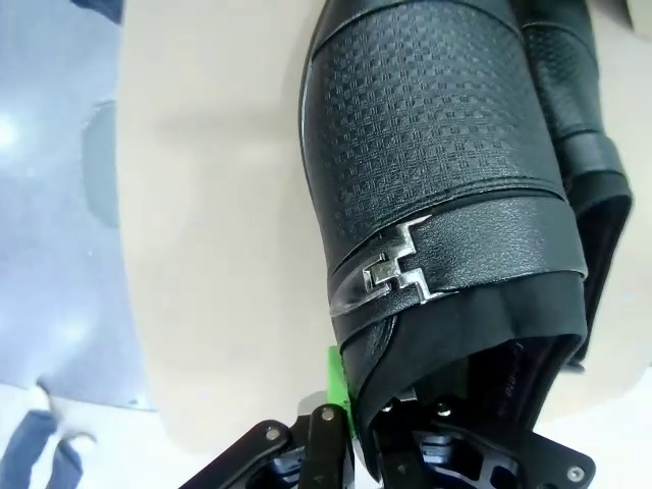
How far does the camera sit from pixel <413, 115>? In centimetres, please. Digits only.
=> 11.0
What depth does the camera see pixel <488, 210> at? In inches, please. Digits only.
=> 3.9
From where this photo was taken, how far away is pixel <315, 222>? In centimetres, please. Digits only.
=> 23.0
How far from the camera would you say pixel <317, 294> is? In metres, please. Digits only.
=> 0.250
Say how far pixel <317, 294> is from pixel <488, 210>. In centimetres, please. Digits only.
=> 16.4
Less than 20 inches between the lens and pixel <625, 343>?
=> yes
